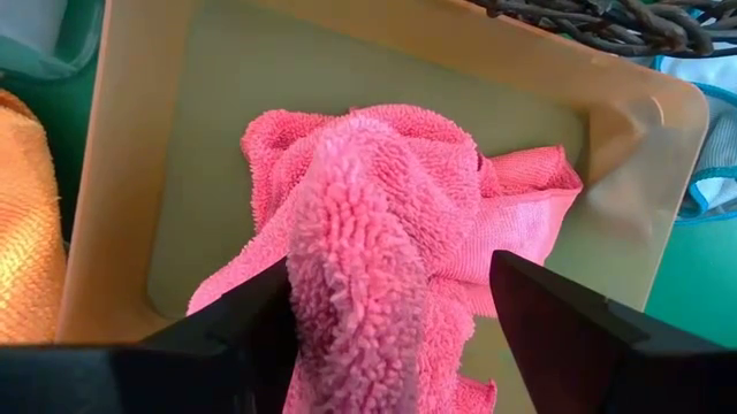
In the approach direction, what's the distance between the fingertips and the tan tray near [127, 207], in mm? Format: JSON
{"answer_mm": 49}

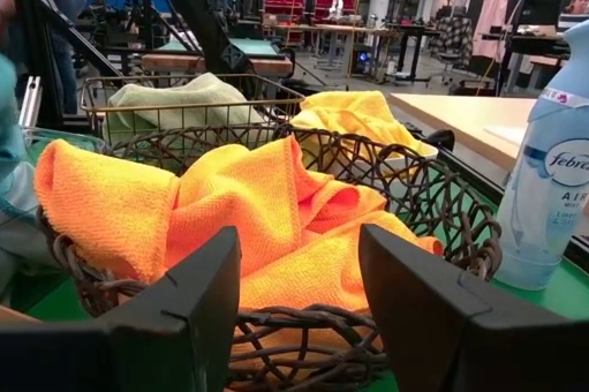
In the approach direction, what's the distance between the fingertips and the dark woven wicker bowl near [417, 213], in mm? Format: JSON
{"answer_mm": 215}

